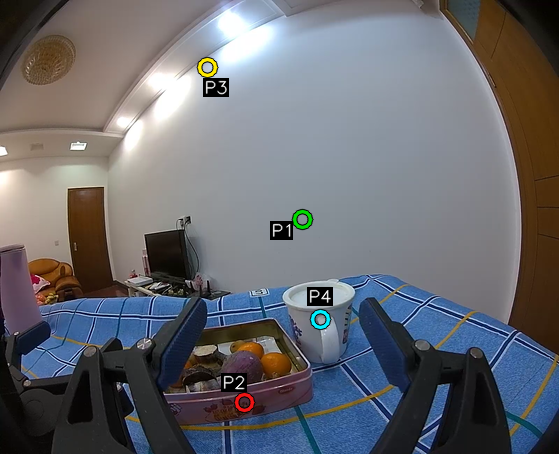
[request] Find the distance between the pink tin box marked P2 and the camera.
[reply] 0.169 m
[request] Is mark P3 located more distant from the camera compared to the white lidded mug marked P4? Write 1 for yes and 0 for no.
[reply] 1
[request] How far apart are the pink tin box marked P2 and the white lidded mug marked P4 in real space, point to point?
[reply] 0.131 m
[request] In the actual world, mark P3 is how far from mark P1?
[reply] 1.909 m
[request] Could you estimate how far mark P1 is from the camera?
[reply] 1.278 m
